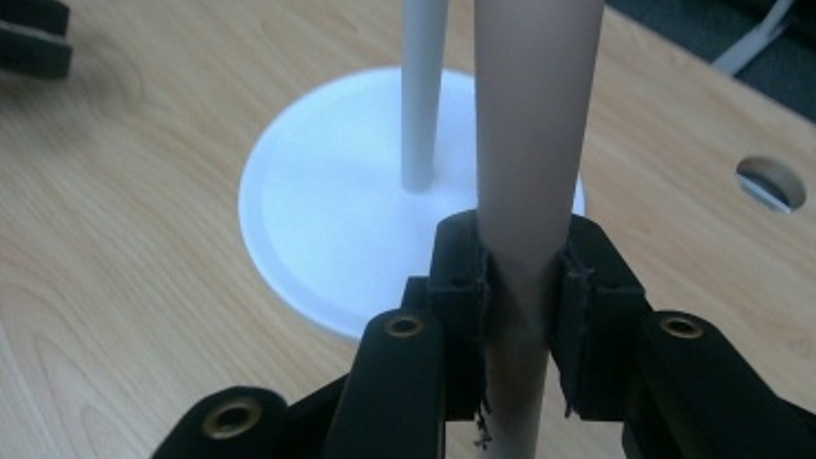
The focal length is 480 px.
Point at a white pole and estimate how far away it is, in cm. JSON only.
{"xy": [424, 87], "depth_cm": 23.2}
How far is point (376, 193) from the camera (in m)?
0.29
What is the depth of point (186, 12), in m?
0.38
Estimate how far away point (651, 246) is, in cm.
30.3
